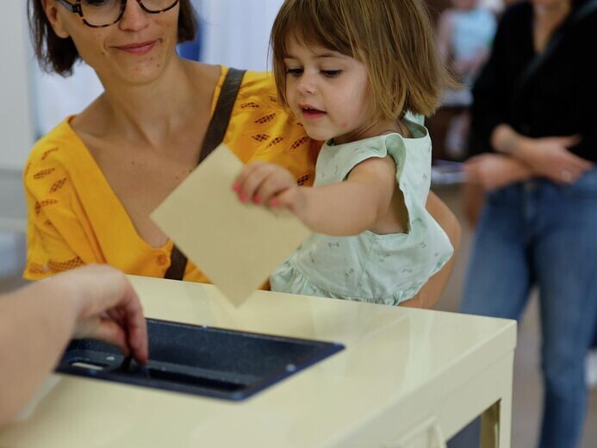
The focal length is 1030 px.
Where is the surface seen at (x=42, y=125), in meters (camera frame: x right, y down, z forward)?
(-0.74, -0.29, 2.96)

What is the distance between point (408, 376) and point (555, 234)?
5.28 ft

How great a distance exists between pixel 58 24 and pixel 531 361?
2.56 metres

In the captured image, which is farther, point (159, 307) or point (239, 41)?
point (239, 41)

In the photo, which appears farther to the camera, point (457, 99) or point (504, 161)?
point (457, 99)

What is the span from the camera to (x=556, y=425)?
2.31 meters

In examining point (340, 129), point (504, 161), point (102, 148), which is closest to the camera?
point (340, 129)

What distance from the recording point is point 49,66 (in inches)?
61.0

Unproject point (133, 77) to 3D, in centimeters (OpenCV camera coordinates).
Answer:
(-22, -19, 136)

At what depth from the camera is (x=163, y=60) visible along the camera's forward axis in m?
1.39

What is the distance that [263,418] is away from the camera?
0.68 metres

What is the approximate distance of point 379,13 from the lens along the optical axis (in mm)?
1178

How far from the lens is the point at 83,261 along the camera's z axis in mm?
1356

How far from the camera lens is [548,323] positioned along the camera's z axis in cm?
230

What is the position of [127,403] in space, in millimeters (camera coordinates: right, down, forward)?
(-121, 127, 719)

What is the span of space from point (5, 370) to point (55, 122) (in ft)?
7.95

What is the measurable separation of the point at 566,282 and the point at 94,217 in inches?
49.9

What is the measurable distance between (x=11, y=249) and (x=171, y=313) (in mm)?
3670

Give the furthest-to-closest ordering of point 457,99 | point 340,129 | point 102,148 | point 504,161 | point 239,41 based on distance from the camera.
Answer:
1. point 457,99
2. point 239,41
3. point 504,161
4. point 102,148
5. point 340,129

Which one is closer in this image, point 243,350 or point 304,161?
point 243,350

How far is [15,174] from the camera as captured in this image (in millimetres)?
2956

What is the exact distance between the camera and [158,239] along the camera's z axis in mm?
1347

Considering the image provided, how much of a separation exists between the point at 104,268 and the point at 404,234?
0.43 metres
